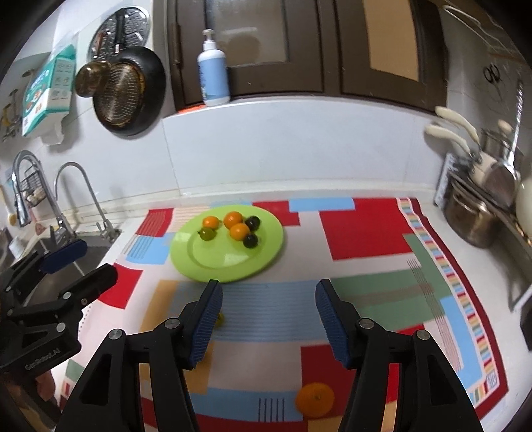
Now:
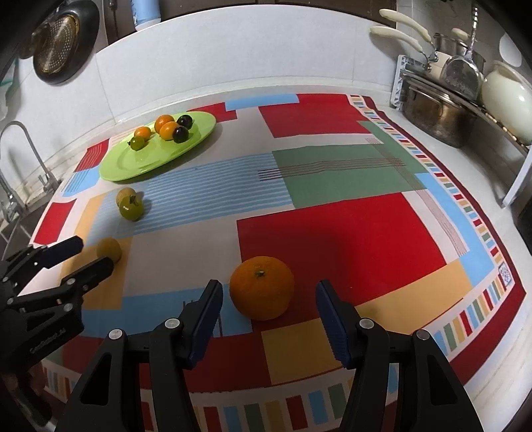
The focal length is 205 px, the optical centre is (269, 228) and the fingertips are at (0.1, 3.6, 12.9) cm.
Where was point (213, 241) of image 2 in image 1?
[281, 361]
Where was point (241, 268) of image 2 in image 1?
[303, 390]
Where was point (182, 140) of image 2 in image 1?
[252, 245]
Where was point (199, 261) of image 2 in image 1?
[270, 374]
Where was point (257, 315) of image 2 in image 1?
[309, 415]
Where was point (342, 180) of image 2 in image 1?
[380, 315]
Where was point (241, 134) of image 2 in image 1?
[304, 249]
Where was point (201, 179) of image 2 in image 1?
[272, 301]
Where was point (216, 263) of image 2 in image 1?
[281, 379]
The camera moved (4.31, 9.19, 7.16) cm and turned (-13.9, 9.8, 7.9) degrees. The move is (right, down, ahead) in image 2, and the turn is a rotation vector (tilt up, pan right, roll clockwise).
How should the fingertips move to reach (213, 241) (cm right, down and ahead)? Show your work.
In image 1: (281, 361)
Lens distortion: too large to triangulate
Estimated depth ~ 17.1 cm
Right of the camera = (x - centre x) * depth / focal length = (213 - 269) * 17.1 / 205 = -4.7 cm
Down from the camera = (y - centre y) * depth / focal length = (241 - 228) * 17.1 / 205 = 1.1 cm
From the fingertips = (right, down, depth) - fingertips = (-4.7, 1.1, 17.1) - (0.1, 3.6, 12.9) = (-4.8, -2.5, 4.2) cm
Is that point where the fingertips would close? no
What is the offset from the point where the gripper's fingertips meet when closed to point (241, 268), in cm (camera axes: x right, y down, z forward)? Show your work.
In image 1: (303, 390)
Lens distortion: too large to triangulate
Estimated depth ~ 12.1 cm
Right of the camera = (x - centre x) * depth / focal length = (241 - 269) * 12.1 / 205 = -1.7 cm
Down from the camera = (y - centre y) * depth / focal length = (268 - 228) * 12.1 / 205 = 2.4 cm
From the fingertips = (right, down, depth) - fingertips = (-1.7, 2.4, 12.1) - (0.1, 3.6, 12.9) = (-1.8, -1.2, -0.8) cm
Is that point where the fingertips would close? maybe
